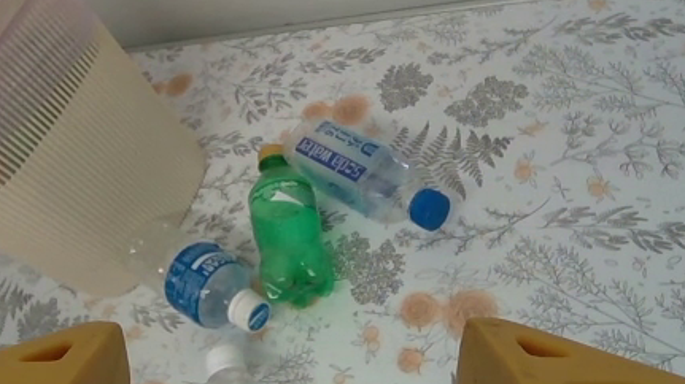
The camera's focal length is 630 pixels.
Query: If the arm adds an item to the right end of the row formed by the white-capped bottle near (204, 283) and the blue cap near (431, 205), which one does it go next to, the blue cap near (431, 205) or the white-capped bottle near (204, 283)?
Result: the blue cap
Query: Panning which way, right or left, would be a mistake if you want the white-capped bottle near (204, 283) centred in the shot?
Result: right
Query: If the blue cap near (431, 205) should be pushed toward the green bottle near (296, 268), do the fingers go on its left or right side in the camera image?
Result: right
